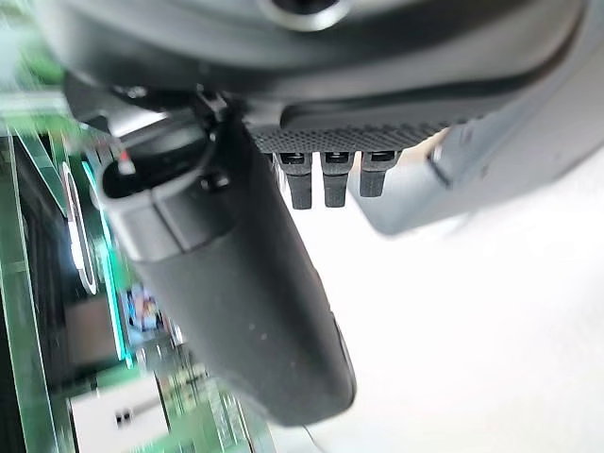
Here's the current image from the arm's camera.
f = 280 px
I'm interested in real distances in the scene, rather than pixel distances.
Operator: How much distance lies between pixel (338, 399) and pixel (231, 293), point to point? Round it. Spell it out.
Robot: six centimetres
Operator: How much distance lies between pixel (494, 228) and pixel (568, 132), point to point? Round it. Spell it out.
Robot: thirty-eight centimetres
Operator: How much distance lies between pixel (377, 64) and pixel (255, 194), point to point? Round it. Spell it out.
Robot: three centimetres
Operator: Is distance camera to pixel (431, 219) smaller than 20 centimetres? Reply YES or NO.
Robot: NO
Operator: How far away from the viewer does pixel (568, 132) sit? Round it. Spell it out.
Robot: thirty-two centimetres
